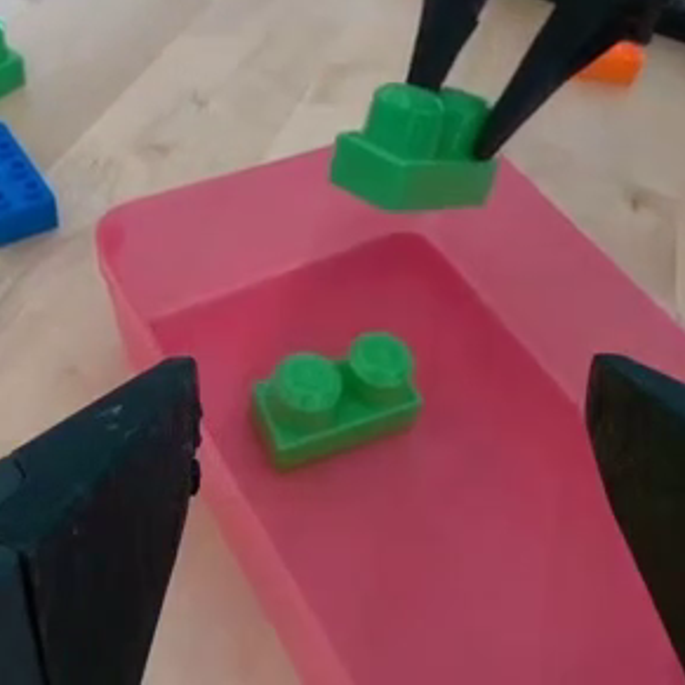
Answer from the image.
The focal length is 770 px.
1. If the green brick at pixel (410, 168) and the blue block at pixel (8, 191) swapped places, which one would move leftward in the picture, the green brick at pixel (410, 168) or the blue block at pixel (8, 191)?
the green brick
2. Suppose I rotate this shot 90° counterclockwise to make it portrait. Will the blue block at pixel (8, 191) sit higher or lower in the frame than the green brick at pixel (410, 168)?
lower
